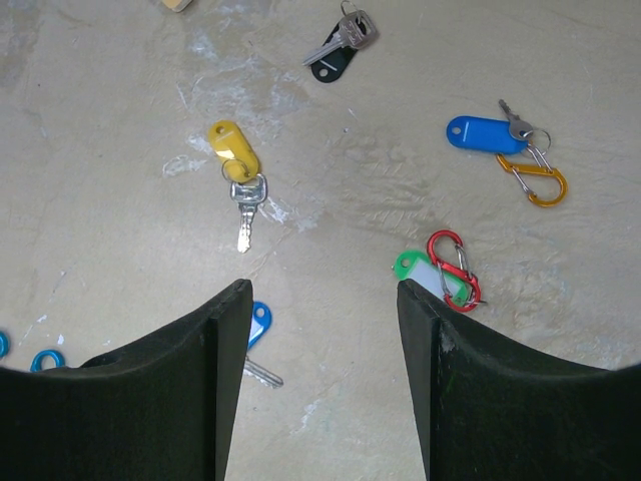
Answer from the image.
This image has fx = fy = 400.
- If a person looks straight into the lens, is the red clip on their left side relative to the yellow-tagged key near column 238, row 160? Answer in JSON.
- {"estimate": "yes"}
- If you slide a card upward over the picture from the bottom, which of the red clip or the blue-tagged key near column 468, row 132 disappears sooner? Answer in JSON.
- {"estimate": "the red clip"}
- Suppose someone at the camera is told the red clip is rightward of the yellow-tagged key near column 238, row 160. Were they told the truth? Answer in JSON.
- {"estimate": "yes"}
